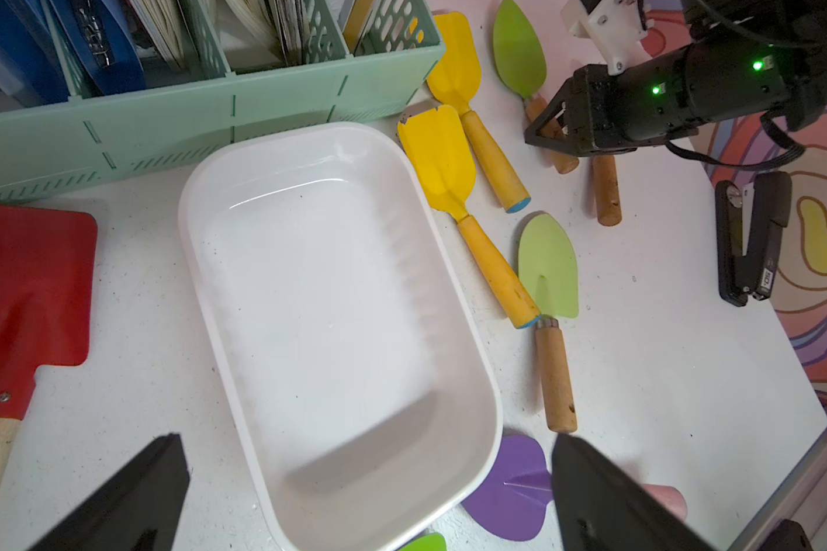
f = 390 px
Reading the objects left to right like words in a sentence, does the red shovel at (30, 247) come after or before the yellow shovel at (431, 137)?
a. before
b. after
a
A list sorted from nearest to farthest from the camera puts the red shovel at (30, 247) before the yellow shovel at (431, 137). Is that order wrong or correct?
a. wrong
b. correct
b
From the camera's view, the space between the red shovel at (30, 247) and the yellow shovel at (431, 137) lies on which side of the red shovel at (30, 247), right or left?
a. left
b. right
b
